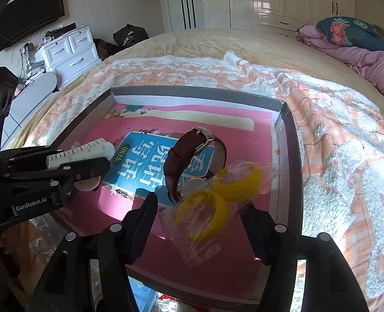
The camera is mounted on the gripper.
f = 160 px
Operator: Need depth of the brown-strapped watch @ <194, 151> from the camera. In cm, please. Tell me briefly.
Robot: Around 9.7 centimetres.
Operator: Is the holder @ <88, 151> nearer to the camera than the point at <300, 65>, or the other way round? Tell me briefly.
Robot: The holder @ <88, 151>, by the look of it.
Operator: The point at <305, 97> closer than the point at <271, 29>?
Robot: Yes
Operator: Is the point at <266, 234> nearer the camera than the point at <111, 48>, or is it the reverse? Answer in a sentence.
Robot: It looks like the point at <266, 234> is nearer.
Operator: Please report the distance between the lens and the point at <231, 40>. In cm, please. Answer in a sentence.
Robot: The camera is 64.7 centimetres from the point at <231, 40>.
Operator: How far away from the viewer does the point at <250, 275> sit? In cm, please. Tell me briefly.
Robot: Estimated at 9.7 centimetres.
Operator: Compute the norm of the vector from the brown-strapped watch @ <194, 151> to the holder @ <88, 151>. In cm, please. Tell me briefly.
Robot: Around 10.9 centimetres.
